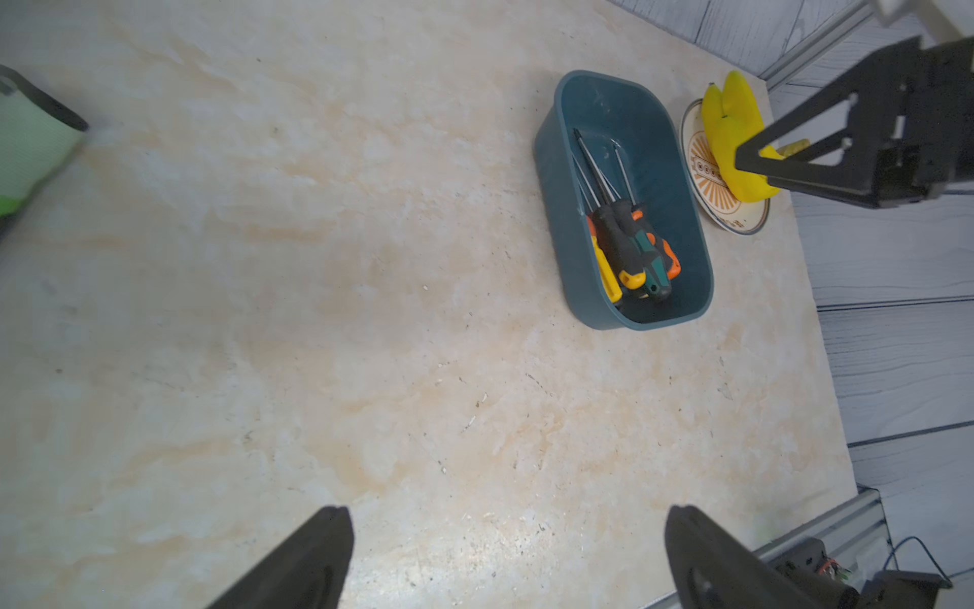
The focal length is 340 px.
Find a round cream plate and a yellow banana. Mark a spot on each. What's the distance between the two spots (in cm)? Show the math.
Round cream plate: at (738, 216), depth ≈ 50.4 cm
Yellow banana: at (732, 132), depth ≈ 45.7 cm
Difference in the image plane ≈ 10.1 cm
Depth difference = 50.4 - 45.7 = 4.7 cm
Total distance = sqrt(difference in the image plane^2 + depth difference^2) = sqrt(10.1^2 + 4.7^2) = 11.1 cm
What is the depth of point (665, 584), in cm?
34.6
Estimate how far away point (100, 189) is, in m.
0.213
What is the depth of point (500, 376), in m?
0.308
